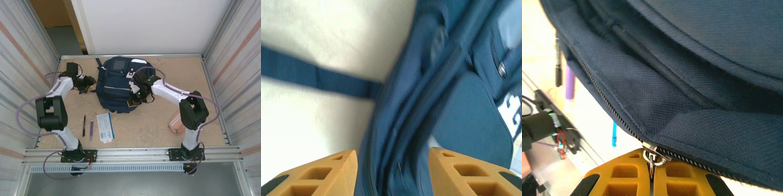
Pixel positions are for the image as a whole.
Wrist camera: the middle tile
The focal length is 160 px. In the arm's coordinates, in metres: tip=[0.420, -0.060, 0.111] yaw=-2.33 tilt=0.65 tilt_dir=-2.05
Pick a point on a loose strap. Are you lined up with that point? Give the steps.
Loose strap: pixel (314, 75)
Going straight down, the gripper lands at: (338, 109)
Offset right in the image ≈ -0.020 m
Offset up in the image ≈ 0.037 m
Image right, in the arm's axes = (cos(yaw), sin(yaw)) = (cos(-2.33), sin(-2.33)) = (-0.688, -0.725)
Image up, in the arm's axes = (-sin(yaw), cos(yaw)) = (0.725, -0.688)
Move = offset right × image right + offset up × image up = -0.020 × (-0.688, -0.725) + 0.037 × (0.725, -0.688) = (0.041, -0.011) m
Goal = tip + move = (0.420, -0.060) + (0.041, -0.011) = (0.461, -0.071) m
Distance to move = √(0.041² + (-0.011)²) = 0.042 m
Lined up (within 0.02 m)? 0.042 ≥ 0.02, so no
